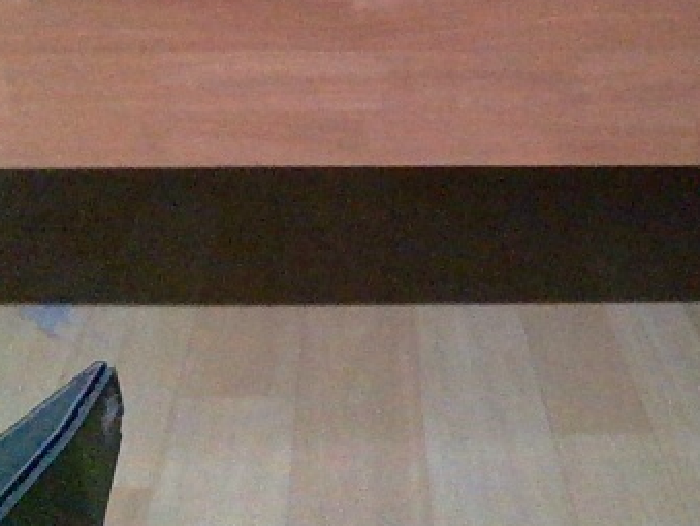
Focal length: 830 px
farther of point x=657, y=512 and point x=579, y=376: point x=579, y=376
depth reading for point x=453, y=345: 92.5 cm
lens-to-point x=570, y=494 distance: 74.8 cm
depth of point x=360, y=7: 65.2 cm
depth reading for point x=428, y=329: 94.8 cm
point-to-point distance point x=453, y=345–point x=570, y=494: 22.8 cm
